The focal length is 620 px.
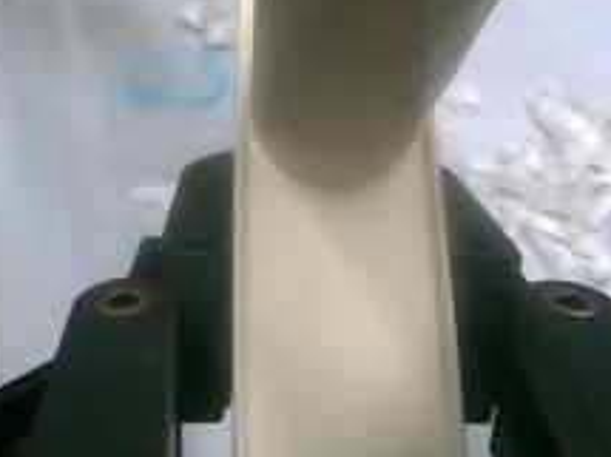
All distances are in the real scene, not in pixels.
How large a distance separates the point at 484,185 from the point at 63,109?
0.641 feet

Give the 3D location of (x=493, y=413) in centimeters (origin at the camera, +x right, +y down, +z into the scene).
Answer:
(2.3, 2.3, 8.1)

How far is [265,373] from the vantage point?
0.07 m

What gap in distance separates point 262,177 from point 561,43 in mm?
325

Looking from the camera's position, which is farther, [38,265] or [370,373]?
[38,265]

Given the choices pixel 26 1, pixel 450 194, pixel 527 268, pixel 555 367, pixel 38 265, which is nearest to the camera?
pixel 555 367

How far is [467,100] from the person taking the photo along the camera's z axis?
316 mm

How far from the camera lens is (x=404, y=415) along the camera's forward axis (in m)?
0.07

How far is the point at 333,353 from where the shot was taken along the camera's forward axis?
75mm

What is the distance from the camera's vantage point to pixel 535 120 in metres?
0.32

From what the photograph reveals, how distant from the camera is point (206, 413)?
0.254 ft

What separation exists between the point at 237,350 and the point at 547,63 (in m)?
0.32

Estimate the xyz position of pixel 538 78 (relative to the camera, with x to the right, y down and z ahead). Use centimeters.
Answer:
(12.5, -8.1, 33.6)

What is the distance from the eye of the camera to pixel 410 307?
0.08 meters

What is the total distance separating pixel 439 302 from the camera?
0.260ft

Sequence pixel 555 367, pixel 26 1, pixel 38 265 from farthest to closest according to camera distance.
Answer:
1. pixel 26 1
2. pixel 38 265
3. pixel 555 367

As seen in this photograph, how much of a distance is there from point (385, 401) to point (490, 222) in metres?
0.03

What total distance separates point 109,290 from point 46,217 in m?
0.19

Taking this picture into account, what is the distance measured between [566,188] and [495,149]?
0.04 metres

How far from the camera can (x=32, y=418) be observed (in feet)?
0.23

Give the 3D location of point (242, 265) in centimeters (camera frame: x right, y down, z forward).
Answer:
(-0.8, 0.5, 8.0)

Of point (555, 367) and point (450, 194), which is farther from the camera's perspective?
point (450, 194)

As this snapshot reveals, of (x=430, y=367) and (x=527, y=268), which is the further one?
(x=527, y=268)
